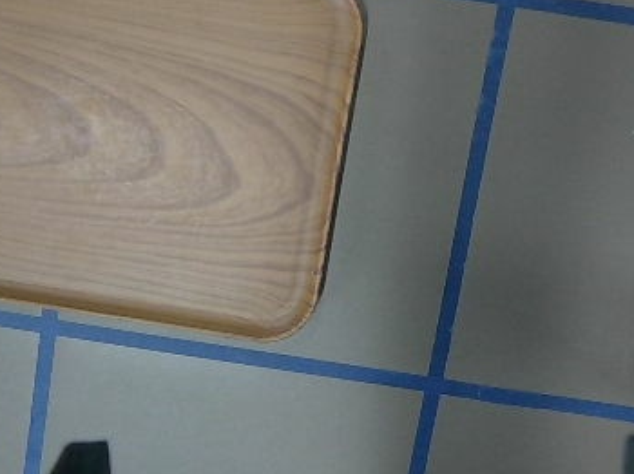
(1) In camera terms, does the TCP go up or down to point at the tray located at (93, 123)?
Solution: Up
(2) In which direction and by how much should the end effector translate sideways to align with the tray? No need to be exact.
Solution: 14 cm left
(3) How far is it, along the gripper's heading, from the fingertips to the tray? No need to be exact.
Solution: 35 cm
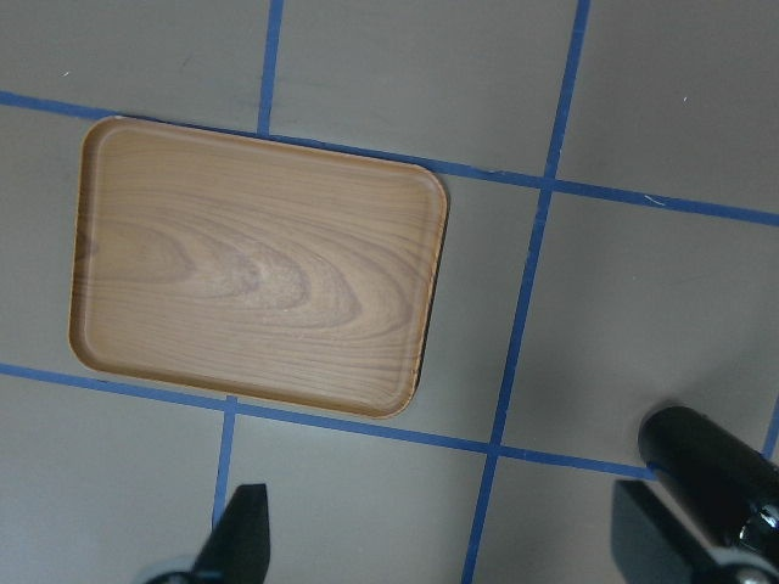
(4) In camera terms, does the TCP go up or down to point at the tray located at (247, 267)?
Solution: Up
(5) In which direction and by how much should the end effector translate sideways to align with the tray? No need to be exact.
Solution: 14 cm left
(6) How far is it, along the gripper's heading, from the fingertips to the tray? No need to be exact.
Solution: 34 cm
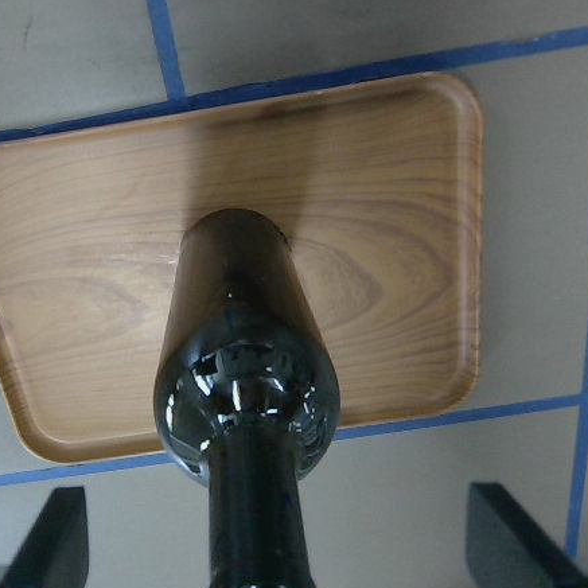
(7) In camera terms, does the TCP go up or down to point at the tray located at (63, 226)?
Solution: Up
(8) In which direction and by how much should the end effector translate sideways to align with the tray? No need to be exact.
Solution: 11 cm left
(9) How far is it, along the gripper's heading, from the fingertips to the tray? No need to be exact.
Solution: 22 cm
